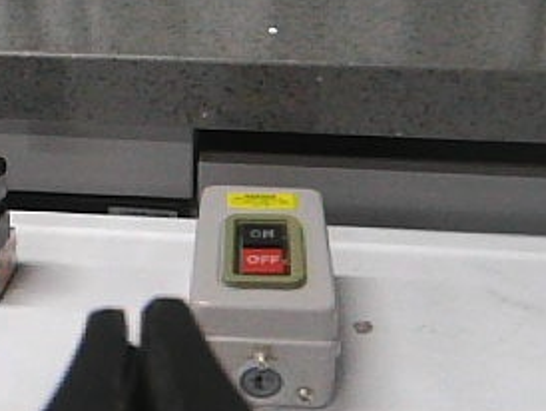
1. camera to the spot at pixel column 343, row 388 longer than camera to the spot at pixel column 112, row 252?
No.
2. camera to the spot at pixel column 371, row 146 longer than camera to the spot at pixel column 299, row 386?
Yes.
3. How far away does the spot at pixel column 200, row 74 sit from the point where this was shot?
Roughly 19.6 in.
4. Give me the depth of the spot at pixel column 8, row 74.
Roughly 19.6 in.
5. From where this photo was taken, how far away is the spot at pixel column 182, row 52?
Roughly 19.9 in.
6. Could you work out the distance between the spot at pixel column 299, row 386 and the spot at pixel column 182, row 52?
Roughly 7.5 in.
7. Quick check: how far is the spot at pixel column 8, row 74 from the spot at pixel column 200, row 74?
Roughly 4.0 in.
